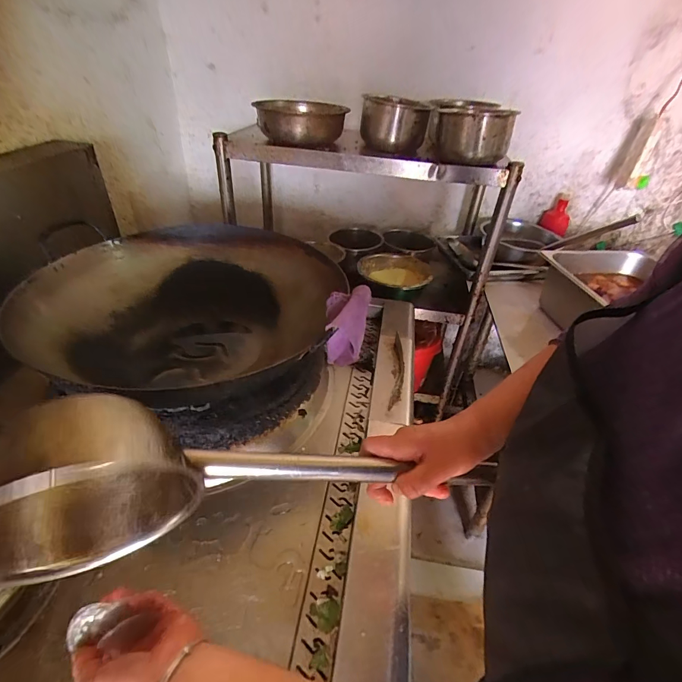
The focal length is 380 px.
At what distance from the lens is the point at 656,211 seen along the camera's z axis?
4.149 ft

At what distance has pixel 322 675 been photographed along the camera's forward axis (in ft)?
1.406

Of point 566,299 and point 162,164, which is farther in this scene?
point 162,164

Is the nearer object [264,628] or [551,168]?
[264,628]

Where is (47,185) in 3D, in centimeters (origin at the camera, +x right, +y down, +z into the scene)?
(-56.6, -30.1, 73.0)

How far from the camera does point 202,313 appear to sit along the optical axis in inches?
31.62

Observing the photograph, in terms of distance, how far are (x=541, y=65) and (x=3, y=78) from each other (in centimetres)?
129.1

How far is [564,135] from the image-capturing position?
3.931ft

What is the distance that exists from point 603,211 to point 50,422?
159.0 cm

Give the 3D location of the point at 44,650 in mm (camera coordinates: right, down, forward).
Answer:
(-334, 349, 427)

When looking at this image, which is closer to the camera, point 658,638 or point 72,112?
point 658,638

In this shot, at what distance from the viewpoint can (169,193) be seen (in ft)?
4.258

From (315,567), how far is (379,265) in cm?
93.7

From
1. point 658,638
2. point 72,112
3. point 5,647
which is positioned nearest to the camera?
point 658,638

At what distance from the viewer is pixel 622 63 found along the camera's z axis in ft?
3.541

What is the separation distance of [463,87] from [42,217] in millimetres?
1197

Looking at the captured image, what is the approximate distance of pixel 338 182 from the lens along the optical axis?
1.297 m

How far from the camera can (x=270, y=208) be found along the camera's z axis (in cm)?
142.8

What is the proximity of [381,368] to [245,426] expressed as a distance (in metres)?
0.292

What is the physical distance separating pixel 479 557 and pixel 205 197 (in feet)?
5.277

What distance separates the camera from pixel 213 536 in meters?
0.536

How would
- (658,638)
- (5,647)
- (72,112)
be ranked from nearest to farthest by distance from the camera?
1. (658,638)
2. (5,647)
3. (72,112)

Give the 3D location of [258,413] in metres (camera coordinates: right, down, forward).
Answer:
(-0.135, 0.119, 0.618)
